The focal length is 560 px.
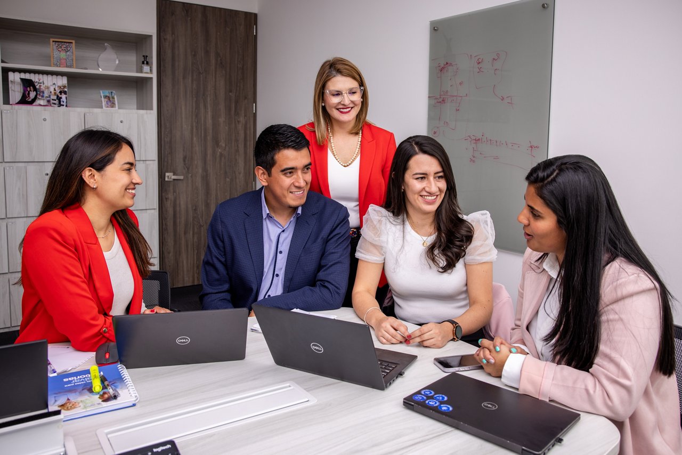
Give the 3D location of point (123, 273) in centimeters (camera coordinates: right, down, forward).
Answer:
(-87, 18, 224)

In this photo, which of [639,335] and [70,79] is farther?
[70,79]

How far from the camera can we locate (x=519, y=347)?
1.74 meters

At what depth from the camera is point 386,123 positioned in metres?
4.21

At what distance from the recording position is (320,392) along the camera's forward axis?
1512mm

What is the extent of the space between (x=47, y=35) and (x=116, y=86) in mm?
674

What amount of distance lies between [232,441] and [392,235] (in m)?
1.28

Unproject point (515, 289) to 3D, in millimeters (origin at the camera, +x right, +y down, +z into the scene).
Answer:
(1048, 370, 3350)

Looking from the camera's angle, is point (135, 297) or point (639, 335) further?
point (135, 297)

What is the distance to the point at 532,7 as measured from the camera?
10.2 ft

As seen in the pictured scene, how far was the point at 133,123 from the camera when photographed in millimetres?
4746

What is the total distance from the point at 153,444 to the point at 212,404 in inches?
9.4

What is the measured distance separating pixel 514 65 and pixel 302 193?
159cm

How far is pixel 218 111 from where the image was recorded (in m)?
5.64

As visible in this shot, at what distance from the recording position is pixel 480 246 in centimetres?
226

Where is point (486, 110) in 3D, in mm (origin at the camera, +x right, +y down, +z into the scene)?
(890, -717, 3418)

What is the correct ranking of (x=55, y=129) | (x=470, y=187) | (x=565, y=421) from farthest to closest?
1. (x=55, y=129)
2. (x=470, y=187)
3. (x=565, y=421)

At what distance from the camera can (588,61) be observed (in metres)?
2.84

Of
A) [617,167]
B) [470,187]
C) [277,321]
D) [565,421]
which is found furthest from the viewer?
[470,187]

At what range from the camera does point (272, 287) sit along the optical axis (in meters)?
2.51

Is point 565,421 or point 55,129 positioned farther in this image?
point 55,129

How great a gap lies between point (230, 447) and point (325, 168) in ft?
6.15

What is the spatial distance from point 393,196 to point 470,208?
52.9 inches
